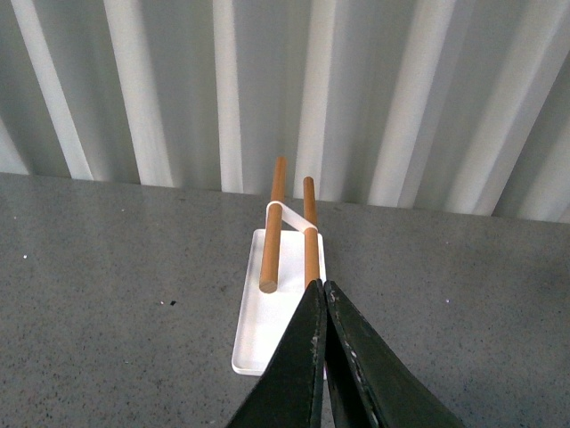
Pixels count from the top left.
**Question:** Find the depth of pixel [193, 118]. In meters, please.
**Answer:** Roughly 0.616 m

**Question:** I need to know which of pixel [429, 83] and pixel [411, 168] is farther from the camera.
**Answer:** Pixel [411, 168]

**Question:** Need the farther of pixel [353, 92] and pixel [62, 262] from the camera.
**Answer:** Pixel [353, 92]

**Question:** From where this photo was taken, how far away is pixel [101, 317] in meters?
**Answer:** Roughly 0.409 m

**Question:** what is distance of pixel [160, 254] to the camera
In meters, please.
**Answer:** Roughly 0.512 m

